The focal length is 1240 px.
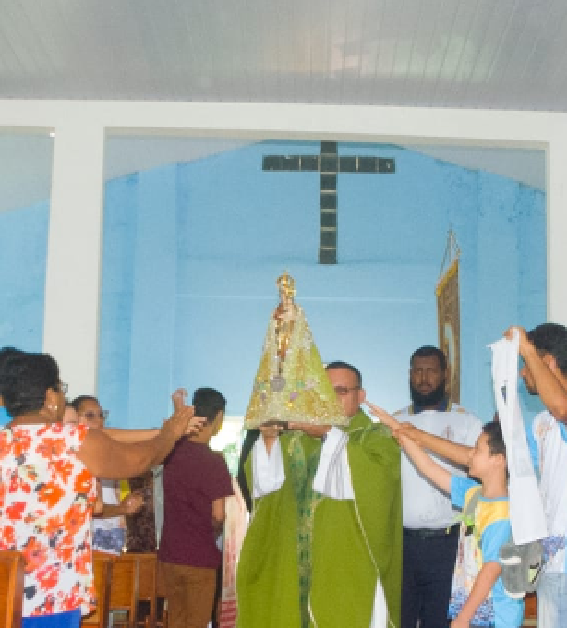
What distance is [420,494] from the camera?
6063mm

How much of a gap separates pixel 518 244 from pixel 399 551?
949 cm

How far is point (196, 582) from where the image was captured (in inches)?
241

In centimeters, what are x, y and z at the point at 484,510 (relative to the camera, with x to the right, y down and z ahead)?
(75, 73, 458)

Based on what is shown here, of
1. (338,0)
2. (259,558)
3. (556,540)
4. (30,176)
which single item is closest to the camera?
(556,540)

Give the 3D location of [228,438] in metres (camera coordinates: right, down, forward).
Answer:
(-0.61, 1.38, 13.70)

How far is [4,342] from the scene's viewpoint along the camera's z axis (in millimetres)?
13438

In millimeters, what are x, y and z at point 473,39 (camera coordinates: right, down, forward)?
(1174, -1689, 7676)

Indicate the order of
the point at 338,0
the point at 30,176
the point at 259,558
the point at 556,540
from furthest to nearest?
1. the point at 30,176
2. the point at 338,0
3. the point at 259,558
4. the point at 556,540

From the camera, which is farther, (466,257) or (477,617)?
(466,257)

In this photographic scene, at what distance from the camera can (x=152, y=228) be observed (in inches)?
558

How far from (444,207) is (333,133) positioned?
19.2 ft

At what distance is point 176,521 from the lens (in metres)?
6.22

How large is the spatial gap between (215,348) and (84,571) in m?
9.73

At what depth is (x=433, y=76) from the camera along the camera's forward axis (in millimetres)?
8207

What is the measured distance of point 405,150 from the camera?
47.1 ft

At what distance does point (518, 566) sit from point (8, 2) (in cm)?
480

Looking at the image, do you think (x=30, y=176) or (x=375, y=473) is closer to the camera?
(x=375, y=473)

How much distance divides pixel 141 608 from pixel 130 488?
0.73 meters

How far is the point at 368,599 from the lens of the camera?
4.92 meters

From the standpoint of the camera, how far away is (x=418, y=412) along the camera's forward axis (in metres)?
6.34

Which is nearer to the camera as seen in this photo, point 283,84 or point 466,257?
point 283,84

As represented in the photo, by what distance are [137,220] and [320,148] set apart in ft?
7.41
